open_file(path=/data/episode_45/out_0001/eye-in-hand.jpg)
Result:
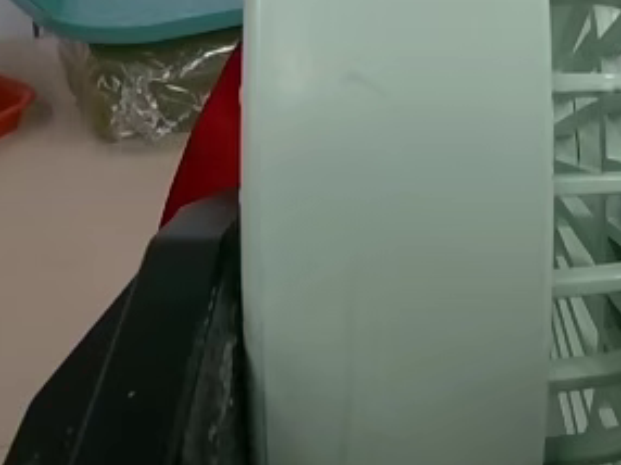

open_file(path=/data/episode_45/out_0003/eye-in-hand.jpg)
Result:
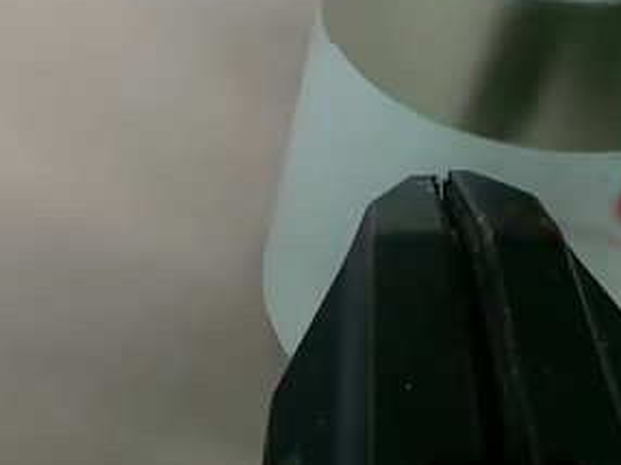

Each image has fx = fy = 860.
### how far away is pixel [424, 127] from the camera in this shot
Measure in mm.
104

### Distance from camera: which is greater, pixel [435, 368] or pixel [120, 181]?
pixel [120, 181]

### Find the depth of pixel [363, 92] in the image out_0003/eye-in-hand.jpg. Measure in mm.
109

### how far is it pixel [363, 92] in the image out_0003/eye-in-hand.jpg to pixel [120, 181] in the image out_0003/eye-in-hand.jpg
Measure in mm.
74

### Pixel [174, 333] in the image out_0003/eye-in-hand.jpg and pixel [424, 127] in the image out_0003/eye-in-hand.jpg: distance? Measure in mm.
63

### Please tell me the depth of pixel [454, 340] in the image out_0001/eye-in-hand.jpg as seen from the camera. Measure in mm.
66

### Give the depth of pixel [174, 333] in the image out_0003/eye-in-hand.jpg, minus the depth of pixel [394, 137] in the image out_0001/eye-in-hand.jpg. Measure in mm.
82

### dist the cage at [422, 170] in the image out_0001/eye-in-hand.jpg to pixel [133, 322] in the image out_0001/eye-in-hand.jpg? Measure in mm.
26

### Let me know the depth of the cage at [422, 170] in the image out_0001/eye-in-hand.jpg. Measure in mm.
64

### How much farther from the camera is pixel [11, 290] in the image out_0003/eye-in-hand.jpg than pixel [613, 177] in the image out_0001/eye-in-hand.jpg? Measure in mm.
70

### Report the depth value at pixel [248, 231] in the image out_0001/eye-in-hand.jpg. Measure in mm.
68

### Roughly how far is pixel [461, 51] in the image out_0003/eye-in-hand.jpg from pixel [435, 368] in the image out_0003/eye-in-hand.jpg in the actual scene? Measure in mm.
45

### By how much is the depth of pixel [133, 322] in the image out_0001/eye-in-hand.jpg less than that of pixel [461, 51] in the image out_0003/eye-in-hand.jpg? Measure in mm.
26

